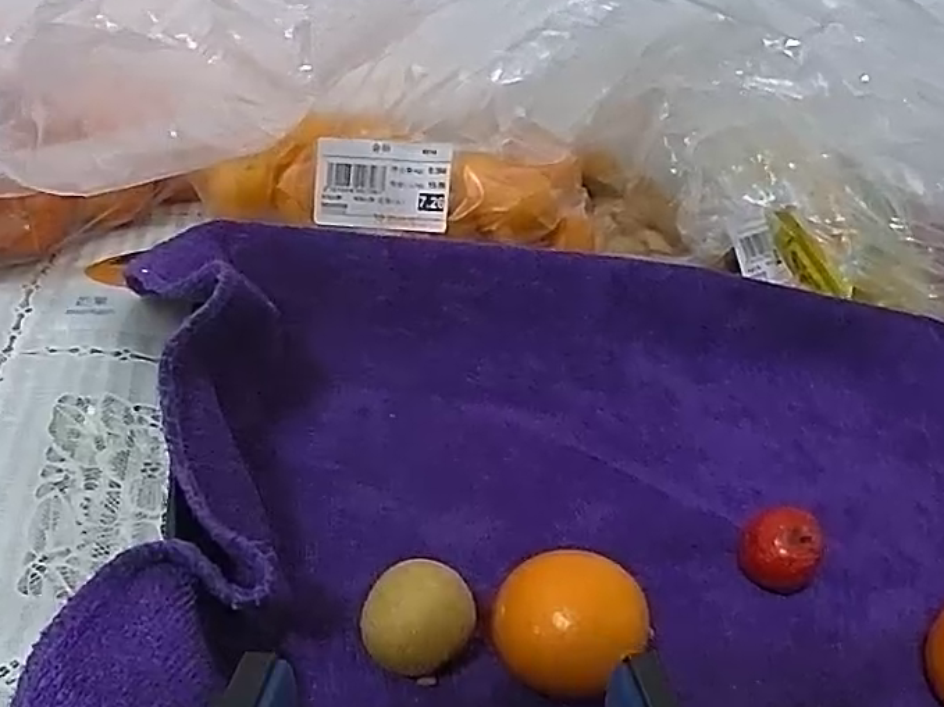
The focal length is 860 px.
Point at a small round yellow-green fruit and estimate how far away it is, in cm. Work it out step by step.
Position in the image: (421, 614)
Endpoints: (368, 652), (463, 581)
Size in the image = sqrt((463 - 368)^2 + (652 - 581)^2) = 119 px
True size ≈ 2.5 cm
Distance from the camera = focal length * true size / size in the image = 860 * 2.5 / 119 = 18.1 cm
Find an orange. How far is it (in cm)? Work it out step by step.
Position in the image: (569, 614)
Endpoints: (514, 676), (620, 566)
Size in the image = sqrt((620 - 514)^2 + (676 - 566)^2) = 153 px
True size ≈ 3.3 cm
Distance from the camera = focal length * true size / size in the image = 860 * 3.3 / 153 = 18.5 cm
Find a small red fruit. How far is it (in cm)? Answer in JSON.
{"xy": [784, 546], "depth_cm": 22.1}
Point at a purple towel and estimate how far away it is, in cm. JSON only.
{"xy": [367, 402], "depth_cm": 25.9}
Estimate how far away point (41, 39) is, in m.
0.21
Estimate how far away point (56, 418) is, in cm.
22.8
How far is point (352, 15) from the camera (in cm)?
22.5
